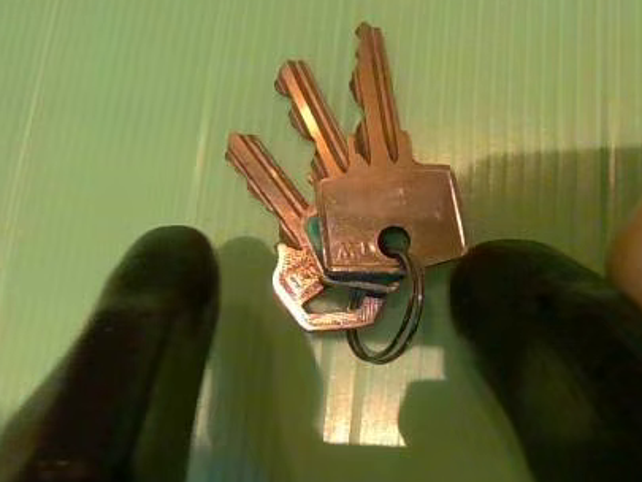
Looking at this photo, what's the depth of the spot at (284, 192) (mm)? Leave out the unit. 114
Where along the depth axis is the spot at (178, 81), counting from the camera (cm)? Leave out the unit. 12.6
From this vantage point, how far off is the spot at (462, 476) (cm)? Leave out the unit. 9.5
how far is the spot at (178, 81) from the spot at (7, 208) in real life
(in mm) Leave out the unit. 44
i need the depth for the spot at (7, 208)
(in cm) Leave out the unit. 12.9
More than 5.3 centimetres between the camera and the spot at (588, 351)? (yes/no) yes
